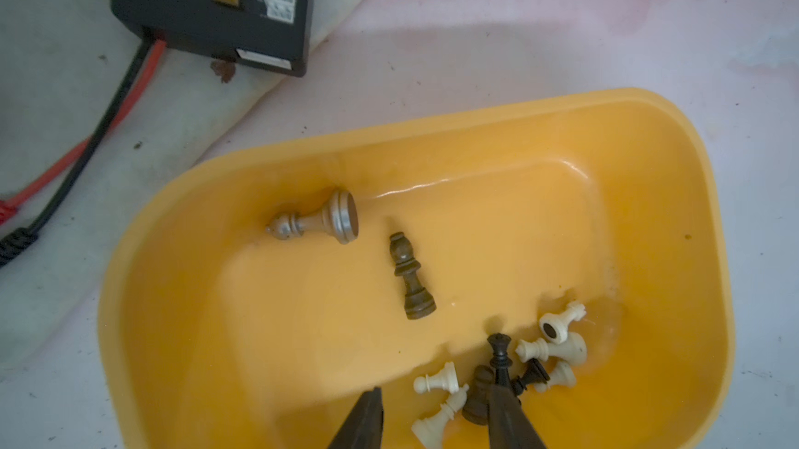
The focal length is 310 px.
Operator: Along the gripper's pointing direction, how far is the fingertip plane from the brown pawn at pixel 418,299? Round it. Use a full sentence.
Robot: Counting only the direction the gripper points, the brown pawn at pixel 418,299 is ahead of the jaw tips by 7 cm.
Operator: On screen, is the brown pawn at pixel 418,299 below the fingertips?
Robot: No.
